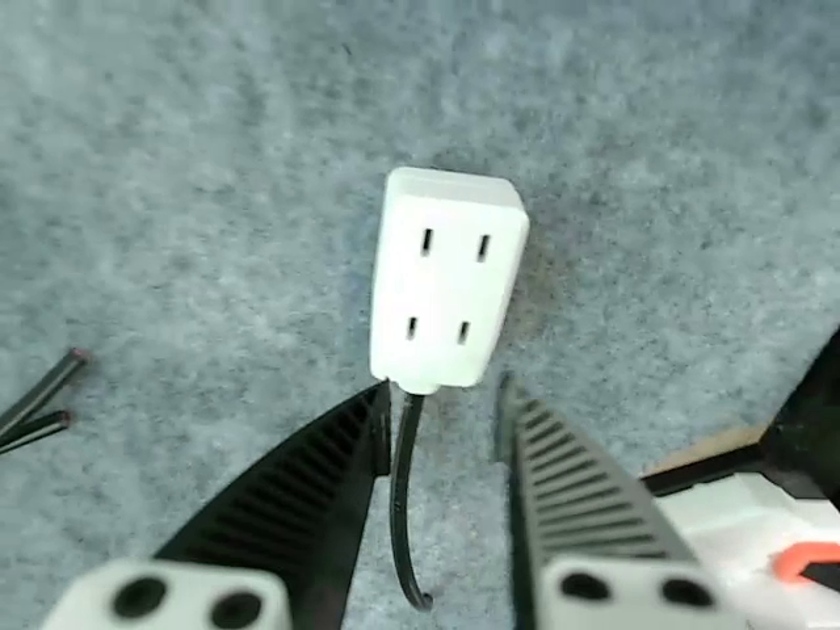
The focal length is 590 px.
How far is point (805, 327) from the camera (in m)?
0.17
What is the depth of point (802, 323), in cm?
16.7
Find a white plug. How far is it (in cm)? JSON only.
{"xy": [453, 230], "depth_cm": 11.6}
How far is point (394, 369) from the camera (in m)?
0.14
